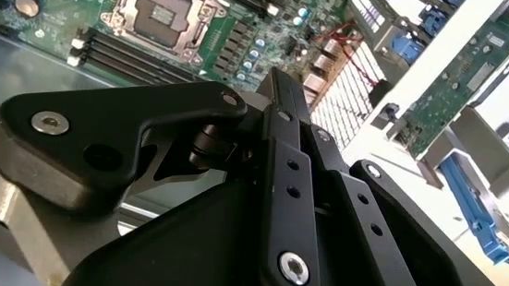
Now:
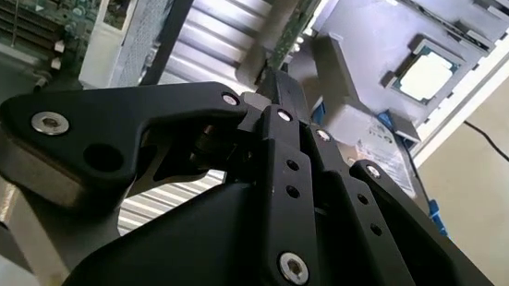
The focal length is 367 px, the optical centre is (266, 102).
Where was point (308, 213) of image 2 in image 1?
on the gripper
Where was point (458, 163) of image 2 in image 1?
hidden
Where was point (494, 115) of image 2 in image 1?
out of view
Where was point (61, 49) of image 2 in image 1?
hidden
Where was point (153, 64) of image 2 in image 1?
hidden
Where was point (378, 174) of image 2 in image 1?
on the gripper
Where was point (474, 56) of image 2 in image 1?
out of view
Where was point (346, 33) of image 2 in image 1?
hidden
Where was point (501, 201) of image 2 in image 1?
out of view
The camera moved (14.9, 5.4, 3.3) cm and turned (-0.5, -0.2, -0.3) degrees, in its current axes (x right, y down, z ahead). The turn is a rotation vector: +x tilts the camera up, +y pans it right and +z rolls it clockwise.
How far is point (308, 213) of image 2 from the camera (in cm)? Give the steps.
Same point in image 1: it moves with the camera, so can't triangulate
Depth: about 7.7 cm
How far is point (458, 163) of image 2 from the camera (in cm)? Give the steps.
Same point in image 1: hidden, so can't triangulate
Depth: about 157.1 cm
